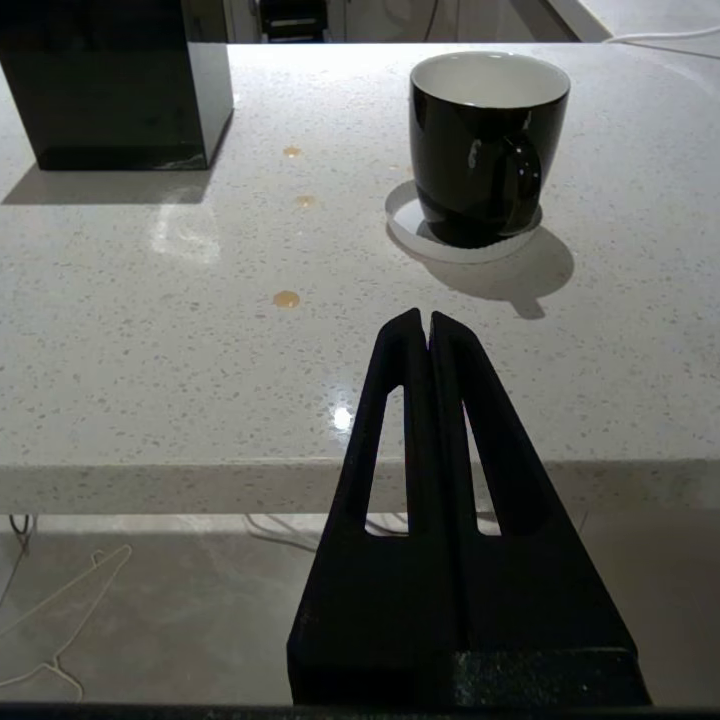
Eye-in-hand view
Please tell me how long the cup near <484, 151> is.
12.1 cm.

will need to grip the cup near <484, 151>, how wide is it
8.3 cm.

